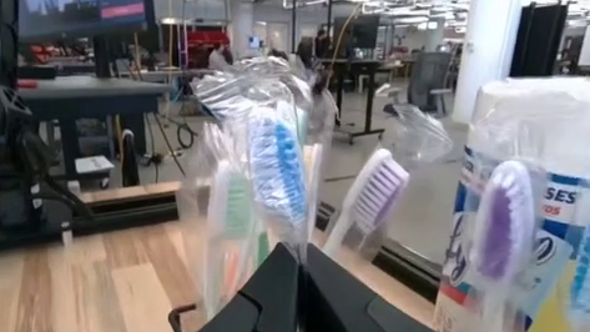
- What depth would a depth sensor at the camera report for the surface at (546, 142)?
- 174 mm
- How far into the scene is the surface at (76, 152), counting from the camera?
- 3179 mm
- depth from camera for the surface at (127, 31)
- 826 mm
- Could you estimate how far the surface at (0, 219) is from the camera?
- 450 mm
- Can you tell how far the surface at (371, 16) is from the camera?
- 5144 mm
- Judging by depth only, is the surface at (480, 225) nearer to the viewer than the surface at (256, 291)? (yes/no)
- no
- distance the surface at (76, 152) and the surface at (256, 291)
- 3586 mm
